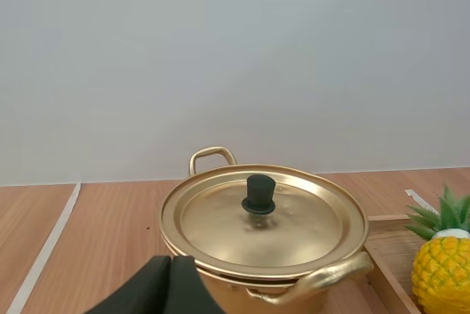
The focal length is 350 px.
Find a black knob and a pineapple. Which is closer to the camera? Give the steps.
Black knob: pixel (258, 203), depth ~ 28.4 cm
Pineapple: pixel (449, 278), depth ~ 24.3 cm
Compare the depths: 24.3 < 28.4
Answer: pineapple
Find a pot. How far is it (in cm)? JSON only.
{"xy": [273, 234], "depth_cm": 26.2}
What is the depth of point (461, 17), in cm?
41.8
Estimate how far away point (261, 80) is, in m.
0.443
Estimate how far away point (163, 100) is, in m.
0.448
